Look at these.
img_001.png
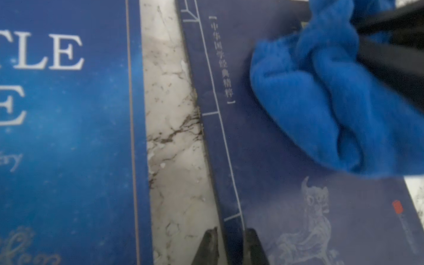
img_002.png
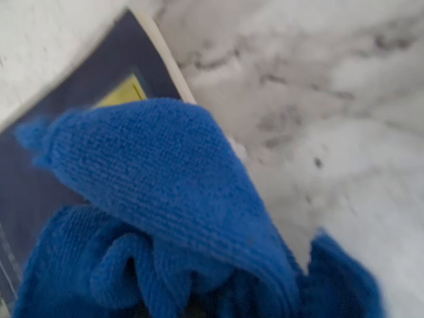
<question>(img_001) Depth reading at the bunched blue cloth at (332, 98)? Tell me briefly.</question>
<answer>Measured from the camera, the bunched blue cloth at (332, 98) is 95 mm away.</answer>
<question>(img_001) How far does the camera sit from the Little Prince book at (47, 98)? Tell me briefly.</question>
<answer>The Little Prince book at (47, 98) has a depth from the camera of 81 mm.</answer>
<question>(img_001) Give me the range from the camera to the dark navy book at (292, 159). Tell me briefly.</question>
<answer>The z-distance from the camera to the dark navy book at (292, 159) is 117 mm.</answer>
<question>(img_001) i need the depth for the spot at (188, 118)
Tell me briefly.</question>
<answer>The spot at (188, 118) has a depth from the camera of 109 mm.</answer>
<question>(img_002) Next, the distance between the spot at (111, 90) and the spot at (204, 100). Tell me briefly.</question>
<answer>The spot at (204, 100) lies at a distance from the spot at (111, 90) of about 34 mm.</answer>
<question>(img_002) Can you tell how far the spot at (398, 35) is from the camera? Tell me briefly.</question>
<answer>The distance between the lens and the spot at (398, 35) is 89 mm.</answer>
